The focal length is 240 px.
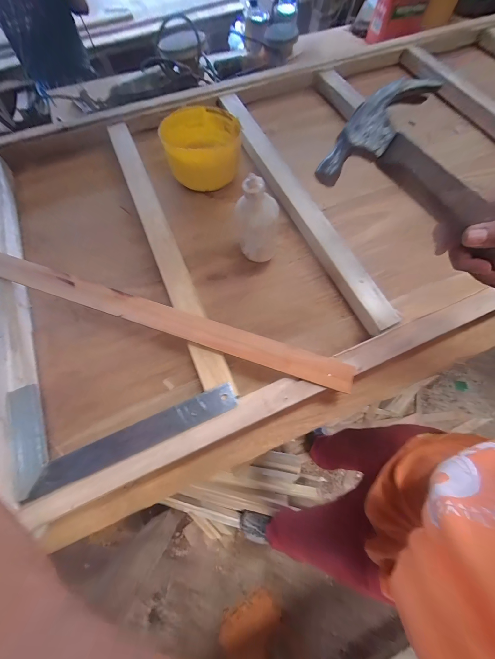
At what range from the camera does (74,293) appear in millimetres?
406

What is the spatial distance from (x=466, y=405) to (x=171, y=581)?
1875 millimetres

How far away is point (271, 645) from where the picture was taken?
107.8cm

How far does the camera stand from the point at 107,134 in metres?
0.578

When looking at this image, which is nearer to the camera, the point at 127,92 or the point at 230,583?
the point at 127,92

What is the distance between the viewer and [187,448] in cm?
32.7

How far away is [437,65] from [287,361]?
3.606 feet

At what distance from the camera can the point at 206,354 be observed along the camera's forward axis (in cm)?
38.2

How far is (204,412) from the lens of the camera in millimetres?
350

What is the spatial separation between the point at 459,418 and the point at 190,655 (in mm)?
1771

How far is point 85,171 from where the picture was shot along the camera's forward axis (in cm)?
56.4

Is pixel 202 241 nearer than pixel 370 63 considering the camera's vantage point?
Yes

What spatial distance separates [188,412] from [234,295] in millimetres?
228

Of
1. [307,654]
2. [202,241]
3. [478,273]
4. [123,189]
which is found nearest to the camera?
[478,273]

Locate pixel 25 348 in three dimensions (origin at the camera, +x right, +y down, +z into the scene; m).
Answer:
(-0.374, 0.033, 0.408)

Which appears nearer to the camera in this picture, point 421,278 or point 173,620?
point 421,278

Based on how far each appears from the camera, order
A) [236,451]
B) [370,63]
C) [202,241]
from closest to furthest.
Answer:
[236,451]
[202,241]
[370,63]

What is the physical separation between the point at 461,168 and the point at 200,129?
25.18 inches

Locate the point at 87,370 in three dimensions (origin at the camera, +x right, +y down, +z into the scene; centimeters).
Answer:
(-27.0, 7.0, 40.9)

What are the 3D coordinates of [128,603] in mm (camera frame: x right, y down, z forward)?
(-554, 1279, 1126)

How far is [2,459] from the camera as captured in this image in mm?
326

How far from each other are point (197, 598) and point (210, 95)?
6.365 ft

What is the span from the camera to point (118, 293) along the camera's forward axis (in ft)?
1.352
